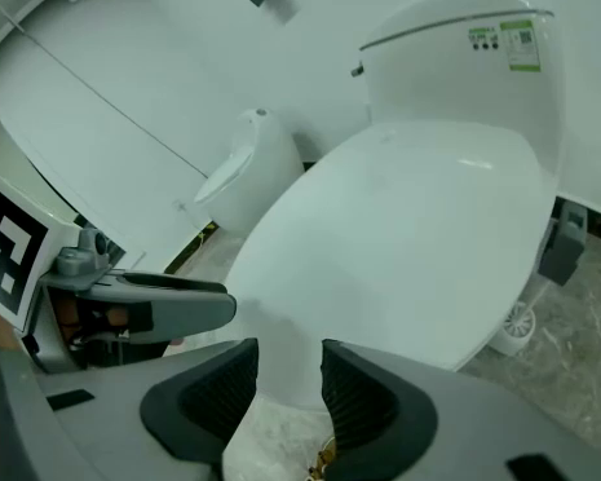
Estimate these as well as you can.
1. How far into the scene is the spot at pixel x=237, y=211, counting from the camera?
roughly 99.4 centimeters
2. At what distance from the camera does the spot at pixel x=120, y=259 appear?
roughly 134.3 centimeters
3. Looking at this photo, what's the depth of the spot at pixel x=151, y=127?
roughly 113.9 centimeters
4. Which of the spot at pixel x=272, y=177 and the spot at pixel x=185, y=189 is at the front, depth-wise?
the spot at pixel x=272, y=177
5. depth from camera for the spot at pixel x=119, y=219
roughly 121.5 centimeters
